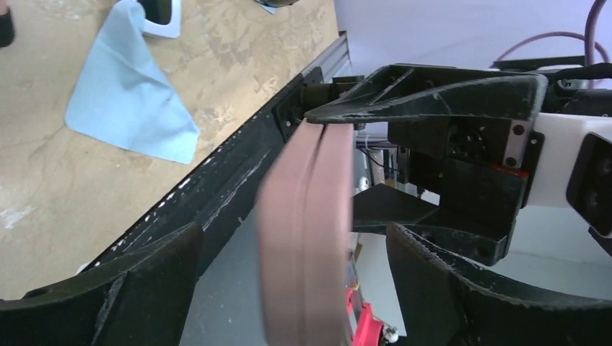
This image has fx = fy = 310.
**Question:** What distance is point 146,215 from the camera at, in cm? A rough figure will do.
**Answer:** about 31 cm

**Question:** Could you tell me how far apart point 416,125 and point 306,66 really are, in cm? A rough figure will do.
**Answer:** about 43 cm

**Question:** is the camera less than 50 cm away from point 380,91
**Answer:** yes

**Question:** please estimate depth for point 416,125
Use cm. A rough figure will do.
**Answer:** about 23 cm

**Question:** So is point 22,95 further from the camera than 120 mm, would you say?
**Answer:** yes

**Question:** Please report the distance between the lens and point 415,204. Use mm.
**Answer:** about 230 mm

